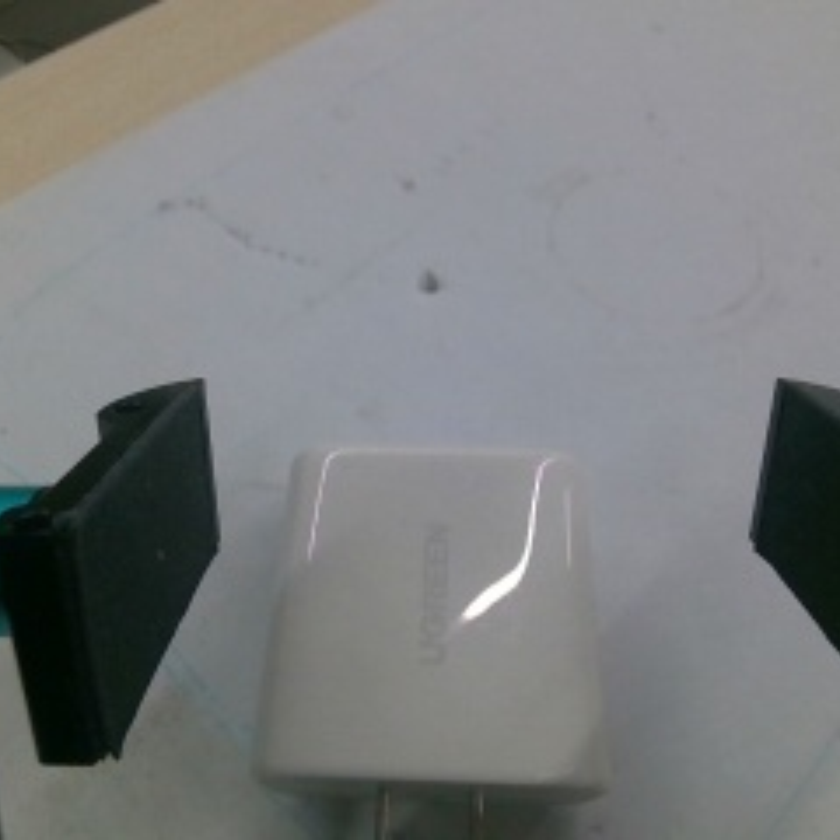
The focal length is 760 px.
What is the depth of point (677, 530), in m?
0.142
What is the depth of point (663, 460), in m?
0.150
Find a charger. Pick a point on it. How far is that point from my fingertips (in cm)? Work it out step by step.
Where the fingertips would meet: at (485, 470), depth: about 11.4 cm
Charger: at (432, 659), depth: about 10.5 cm
Ahead = object depth - fingertip depth = 10.5 - 11.4 = -0.9 cm
Right of the fingertips: about -0.8 cm
Down from the fingertips: about 2.5 cm
Total distance = sqrt(ahead^2 + right^2 + down^2) = sqrt((-0.9)^2 + (-0.8)^2 + 2.5^2) = 2.8 cm
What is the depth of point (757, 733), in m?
0.123
